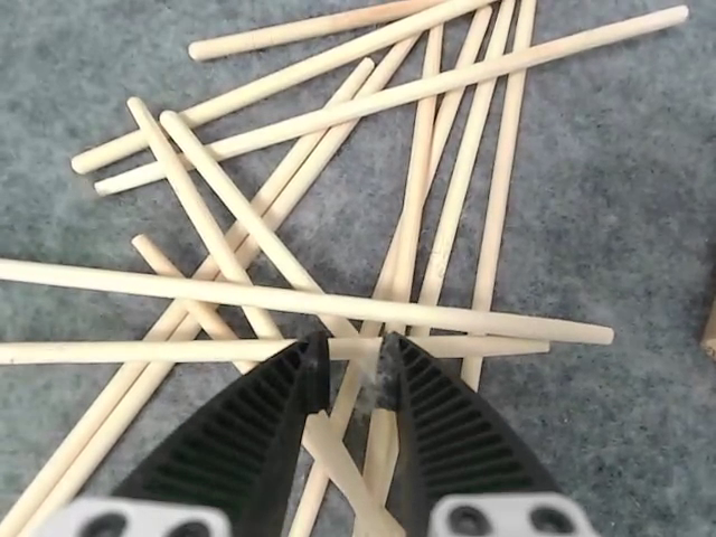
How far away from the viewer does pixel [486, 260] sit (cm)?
15.5 centimeters
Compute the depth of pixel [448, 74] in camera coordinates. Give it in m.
0.164 meters
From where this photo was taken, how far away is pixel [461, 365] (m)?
0.152 meters
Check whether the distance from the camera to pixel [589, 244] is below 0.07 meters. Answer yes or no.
No
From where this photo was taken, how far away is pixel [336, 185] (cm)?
16.1 centimeters
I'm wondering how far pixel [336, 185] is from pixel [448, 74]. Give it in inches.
2.0 inches
